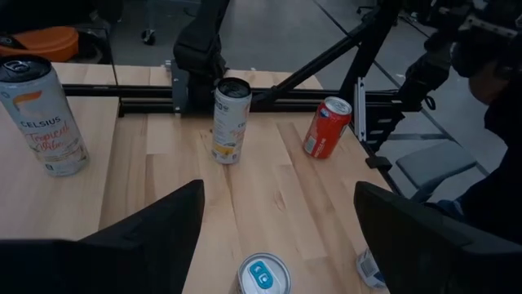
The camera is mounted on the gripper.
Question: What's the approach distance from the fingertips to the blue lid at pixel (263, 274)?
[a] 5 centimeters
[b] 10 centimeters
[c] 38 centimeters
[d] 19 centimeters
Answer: b

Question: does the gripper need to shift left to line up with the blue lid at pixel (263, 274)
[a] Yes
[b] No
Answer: a

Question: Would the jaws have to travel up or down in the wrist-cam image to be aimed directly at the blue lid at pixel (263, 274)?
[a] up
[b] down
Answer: b

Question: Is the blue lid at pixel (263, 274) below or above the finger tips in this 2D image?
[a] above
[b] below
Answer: b

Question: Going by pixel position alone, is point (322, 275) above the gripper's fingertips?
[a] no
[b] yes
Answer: a

